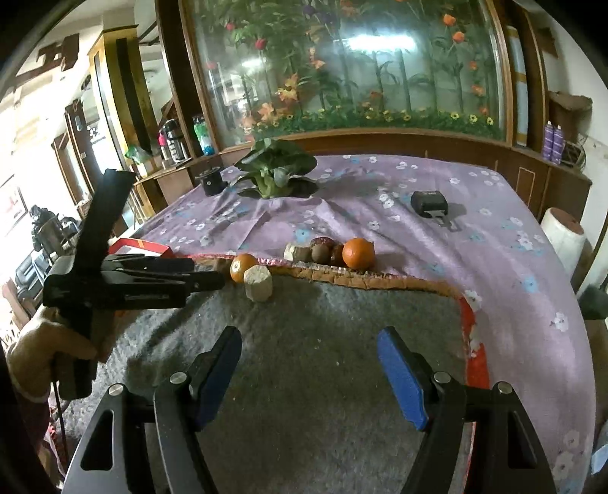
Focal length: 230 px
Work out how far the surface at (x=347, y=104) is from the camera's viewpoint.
40.9 inches
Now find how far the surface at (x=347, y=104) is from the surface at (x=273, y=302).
50.0 inches
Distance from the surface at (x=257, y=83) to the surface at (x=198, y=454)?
61.5 inches
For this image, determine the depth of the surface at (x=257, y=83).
41.2 inches
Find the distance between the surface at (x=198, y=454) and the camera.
1.7 inches
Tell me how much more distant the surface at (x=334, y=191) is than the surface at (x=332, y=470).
12.1 inches
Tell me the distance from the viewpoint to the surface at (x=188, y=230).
16.5 inches
